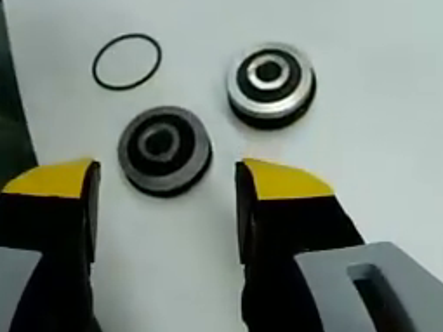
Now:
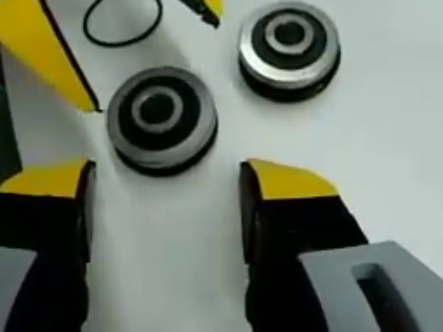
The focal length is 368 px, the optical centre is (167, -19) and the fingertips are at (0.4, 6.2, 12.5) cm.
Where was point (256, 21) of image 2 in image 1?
[240, 62]
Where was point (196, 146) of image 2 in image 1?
[194, 170]
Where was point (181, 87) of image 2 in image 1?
[179, 123]
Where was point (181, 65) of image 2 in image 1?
[178, 103]
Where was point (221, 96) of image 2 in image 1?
[214, 127]
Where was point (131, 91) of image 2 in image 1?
[137, 128]
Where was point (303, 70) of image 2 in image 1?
[282, 101]
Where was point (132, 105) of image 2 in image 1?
[139, 139]
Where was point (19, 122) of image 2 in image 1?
[41, 156]
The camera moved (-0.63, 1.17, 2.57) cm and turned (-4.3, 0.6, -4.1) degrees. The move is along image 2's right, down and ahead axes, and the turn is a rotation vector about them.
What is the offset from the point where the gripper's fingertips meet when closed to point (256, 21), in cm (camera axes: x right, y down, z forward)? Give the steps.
In image 1: (240, 62)
Lens distortion: small
Corrected for the turn = (240, 62) rotated by (4.3, -0.6, 4.1) degrees = (230, 38)
Parallax in x = 230 - 256 = -26 px
Pixels from centre = 230 - 167 = 63 px
Depth = (focal length * move right - pixels from centre * move ahead) / parallax = (368 * (-0.63) - 63 * 2.57) / (-26) = (-231.84 - 161.91) / (-26) = -393.75 / (-26) = 15.1 cm
Right of the camera = (x - centre x) * depth / focal length = (256 - 167) * 15.1 / 368 = 3.7 cm
Down from the camera = (y - centre y) * depth / focal length = (21 - (-19)) * 15.1 / 368 = 1.6 cm
From the fingertips = (right, down, depth) - fingertips = (3.7, 1.6, 15.1) - (0.4, 6.2, 12.5) = (3.3, -4.6, 2.6) cm
Between the fingers? no
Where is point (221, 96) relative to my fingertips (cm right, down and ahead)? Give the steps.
In image 1: (214, 127)
Lens distortion: large, but it mostly cancels out here
Corrected for the turn = (214, 127) rotated by (4.3, -0.6, 4.1) degrees = (200, 99)
Parallax in x = 200 - 221 = -21 px
Pixels from centre = 200 - 167 = 33 px
Depth = (focal length * move right - pixels from centre * move ahead) / parallax = (368 * (-0.63) - 33 * 2.57) / (-21) = (-231.84 - 84.81) / (-21) = -316.65 / (-21) = 15.1 cm
Right of the camera ~ 2.3 cm
Down from the camera ~ 4.9 cm
From the fingertips = (right, down, depth) - fingertips = (2.3, 4.9, 15.1) - (0.4, 6.2, 12.5) = (1.9, -1.3, 2.6) cm
Between the fingers? no
